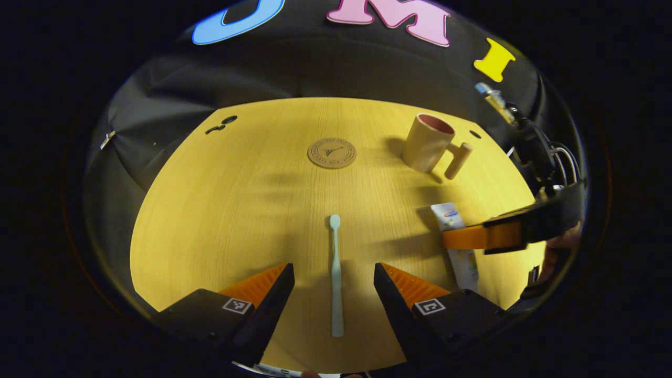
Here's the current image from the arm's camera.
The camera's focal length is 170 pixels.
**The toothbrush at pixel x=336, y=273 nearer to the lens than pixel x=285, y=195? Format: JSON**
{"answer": true}

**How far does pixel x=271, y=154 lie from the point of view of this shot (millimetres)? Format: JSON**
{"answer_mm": 303}

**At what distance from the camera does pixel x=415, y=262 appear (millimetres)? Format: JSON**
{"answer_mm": 189}

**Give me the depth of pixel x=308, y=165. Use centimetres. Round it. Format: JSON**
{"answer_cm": 29}

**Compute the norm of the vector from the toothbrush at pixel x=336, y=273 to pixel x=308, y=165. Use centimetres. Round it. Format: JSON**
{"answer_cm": 20}

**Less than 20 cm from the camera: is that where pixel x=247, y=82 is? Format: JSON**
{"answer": false}

